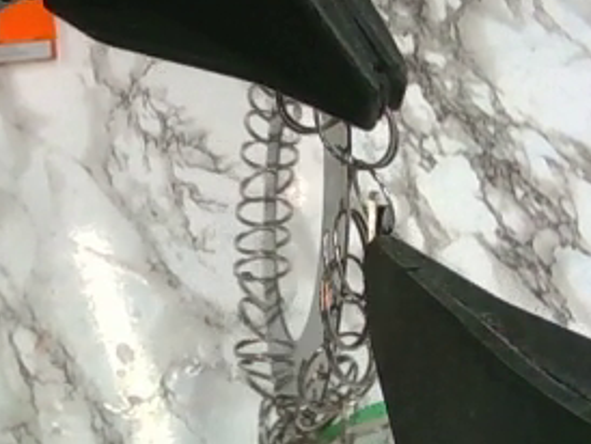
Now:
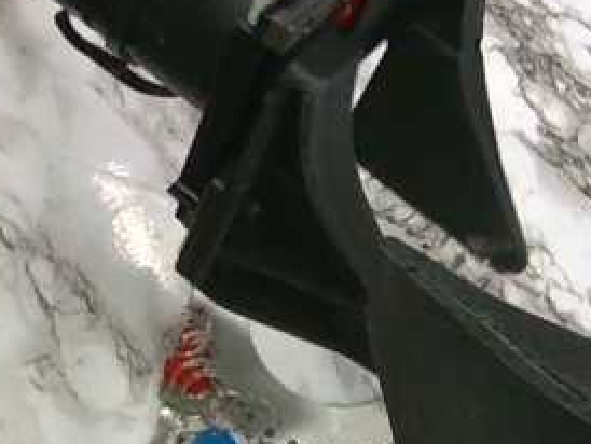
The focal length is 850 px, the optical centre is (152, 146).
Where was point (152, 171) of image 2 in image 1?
[134, 251]
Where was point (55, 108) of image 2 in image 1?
[45, 185]
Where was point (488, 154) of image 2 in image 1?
hidden
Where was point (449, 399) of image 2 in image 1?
on the gripper
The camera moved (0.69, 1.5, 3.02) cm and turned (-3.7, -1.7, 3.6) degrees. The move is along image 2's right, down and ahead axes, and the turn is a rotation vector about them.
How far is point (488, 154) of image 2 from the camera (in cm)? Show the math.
In image 1: hidden, so can't triangulate
Depth ≈ 27.4 cm
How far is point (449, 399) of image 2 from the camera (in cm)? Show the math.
In image 1: it moves with the camera, so can't triangulate
Depth ≈ 10.7 cm
